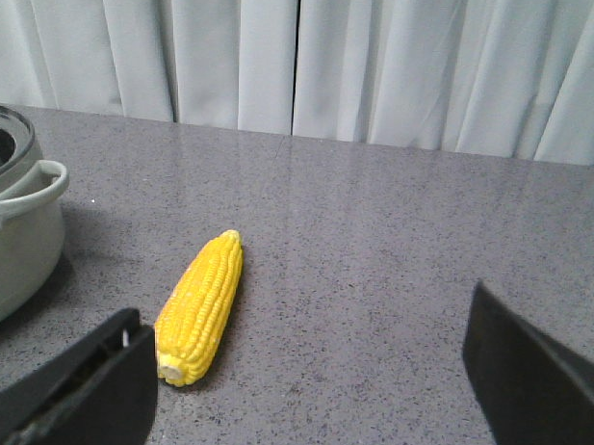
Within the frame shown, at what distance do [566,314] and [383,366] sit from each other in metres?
0.199

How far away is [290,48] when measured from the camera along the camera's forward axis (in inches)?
27.61

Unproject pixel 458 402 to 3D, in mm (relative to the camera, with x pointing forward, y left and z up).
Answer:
(368, -123, -137)

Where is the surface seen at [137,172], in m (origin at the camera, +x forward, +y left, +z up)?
(0.641, 0.216, 0.067)

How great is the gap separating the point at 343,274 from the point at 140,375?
15.30 inches

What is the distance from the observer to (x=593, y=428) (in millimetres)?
69

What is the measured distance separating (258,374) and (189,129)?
19.69 inches

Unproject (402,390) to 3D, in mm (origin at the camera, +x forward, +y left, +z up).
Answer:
(374, -82, -130)

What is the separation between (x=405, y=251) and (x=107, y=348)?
0.460 metres

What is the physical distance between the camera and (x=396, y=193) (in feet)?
2.094

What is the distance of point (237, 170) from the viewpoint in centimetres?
66.4

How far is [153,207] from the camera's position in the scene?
1.874ft

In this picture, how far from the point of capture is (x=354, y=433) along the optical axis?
1.119 ft

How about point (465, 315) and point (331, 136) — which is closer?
point (465, 315)

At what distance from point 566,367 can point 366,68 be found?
0.682 metres

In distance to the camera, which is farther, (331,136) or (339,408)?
(331,136)

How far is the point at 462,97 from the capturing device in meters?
0.718

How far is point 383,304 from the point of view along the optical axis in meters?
0.453

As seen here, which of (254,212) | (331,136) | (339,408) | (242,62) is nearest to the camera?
(339,408)

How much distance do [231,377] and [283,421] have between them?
5.5cm

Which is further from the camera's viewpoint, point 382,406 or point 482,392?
point 382,406

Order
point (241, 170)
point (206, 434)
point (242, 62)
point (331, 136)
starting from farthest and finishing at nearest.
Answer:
point (331, 136) > point (242, 62) > point (241, 170) > point (206, 434)

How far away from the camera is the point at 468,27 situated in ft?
2.177
